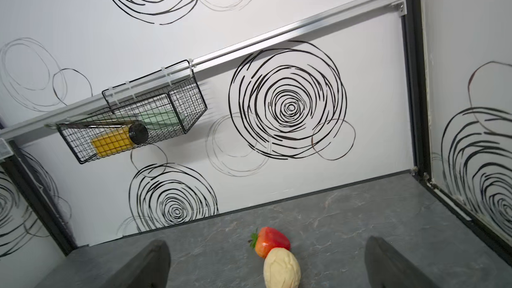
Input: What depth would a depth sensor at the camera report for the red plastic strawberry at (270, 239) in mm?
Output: 448 millimeters
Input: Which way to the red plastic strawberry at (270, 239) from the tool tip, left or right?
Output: Right
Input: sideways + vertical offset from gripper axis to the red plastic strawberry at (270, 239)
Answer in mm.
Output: Right by 12 millimeters, down by 313 millimeters
